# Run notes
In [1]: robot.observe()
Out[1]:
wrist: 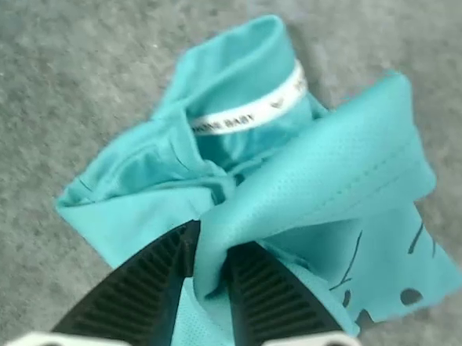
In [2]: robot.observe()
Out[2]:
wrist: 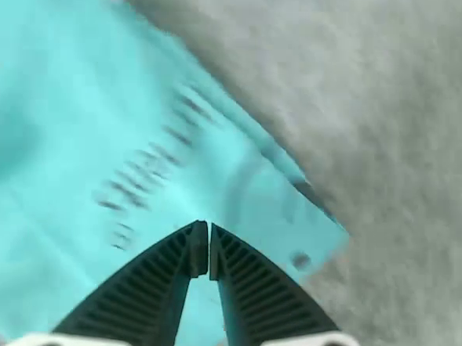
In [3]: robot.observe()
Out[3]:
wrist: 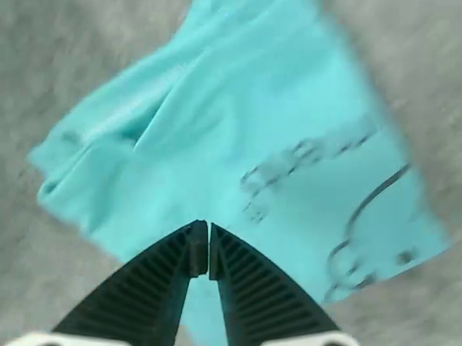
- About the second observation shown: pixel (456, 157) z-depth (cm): 17.3
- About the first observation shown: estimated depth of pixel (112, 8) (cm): 15.2
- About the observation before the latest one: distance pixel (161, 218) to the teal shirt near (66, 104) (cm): 6.6
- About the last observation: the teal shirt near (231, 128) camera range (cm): 17.4
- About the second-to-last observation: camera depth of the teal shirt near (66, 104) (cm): 15.2
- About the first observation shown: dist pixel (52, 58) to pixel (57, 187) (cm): 6.1
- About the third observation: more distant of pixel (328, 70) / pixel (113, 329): pixel (328, 70)
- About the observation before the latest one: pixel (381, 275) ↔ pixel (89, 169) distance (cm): 16.0
